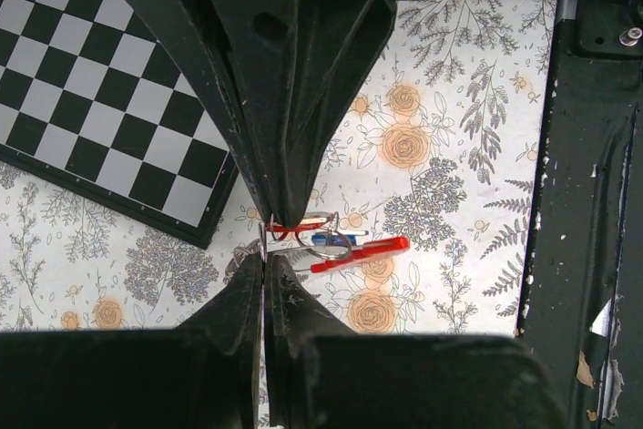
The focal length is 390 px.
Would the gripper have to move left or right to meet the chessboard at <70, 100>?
It's left for the chessboard at <70, 100>.
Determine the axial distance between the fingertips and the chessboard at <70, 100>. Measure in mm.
Roughly 238 mm ahead of the tips.
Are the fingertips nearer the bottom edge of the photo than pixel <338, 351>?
No.
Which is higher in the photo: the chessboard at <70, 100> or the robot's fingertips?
In the photo, the chessboard at <70, 100> appears higher than the robot's fingertips.
